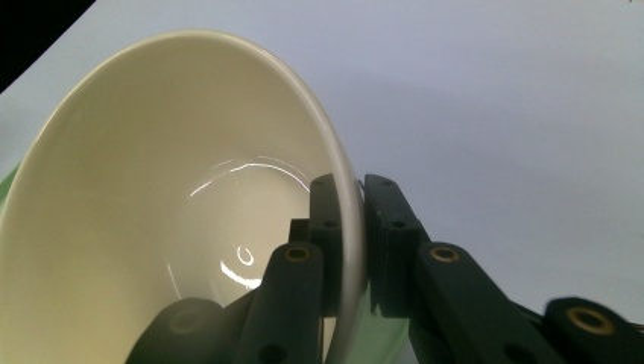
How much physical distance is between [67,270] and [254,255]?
0.246 feet

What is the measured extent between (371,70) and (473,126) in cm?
8.8

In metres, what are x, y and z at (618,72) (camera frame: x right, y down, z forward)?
(0.172, -0.063, 0.189)

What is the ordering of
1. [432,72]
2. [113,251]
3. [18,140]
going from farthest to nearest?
[18,140] → [432,72] → [113,251]

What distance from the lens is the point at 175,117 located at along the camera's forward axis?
5.14 inches

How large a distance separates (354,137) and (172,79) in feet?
0.443

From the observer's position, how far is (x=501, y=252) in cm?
16.8

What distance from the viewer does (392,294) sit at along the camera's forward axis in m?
0.069

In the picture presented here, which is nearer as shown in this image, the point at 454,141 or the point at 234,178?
the point at 234,178

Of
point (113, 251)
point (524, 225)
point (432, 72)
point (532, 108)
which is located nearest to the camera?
point (113, 251)

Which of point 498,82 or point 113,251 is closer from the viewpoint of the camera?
point 113,251

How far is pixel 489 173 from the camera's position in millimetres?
187

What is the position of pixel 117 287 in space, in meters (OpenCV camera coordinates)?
(-0.086, 0.045, 0.139)

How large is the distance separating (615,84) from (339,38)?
188 millimetres

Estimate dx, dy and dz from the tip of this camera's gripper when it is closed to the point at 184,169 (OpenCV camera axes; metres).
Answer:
(-0.069, -0.012, 0.033)

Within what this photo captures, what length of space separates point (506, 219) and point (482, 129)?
0.058 m

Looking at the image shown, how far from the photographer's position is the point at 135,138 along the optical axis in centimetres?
13.6

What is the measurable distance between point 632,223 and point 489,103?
0.095m

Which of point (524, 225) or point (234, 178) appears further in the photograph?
point (524, 225)

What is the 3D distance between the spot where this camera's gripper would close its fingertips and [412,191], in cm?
9.6

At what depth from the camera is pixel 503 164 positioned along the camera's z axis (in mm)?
187

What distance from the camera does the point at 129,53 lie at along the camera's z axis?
0.107 meters

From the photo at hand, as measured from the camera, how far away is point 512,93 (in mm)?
205

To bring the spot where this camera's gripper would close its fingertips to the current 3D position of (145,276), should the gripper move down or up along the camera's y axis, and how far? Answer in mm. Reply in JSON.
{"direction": "down", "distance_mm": 36}

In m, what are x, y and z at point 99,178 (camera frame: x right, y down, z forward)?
(-0.093, -0.001, 0.137)

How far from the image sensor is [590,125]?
18.2 cm

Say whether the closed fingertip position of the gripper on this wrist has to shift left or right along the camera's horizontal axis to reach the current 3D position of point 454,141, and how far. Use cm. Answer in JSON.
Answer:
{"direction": "right", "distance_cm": 7.3}
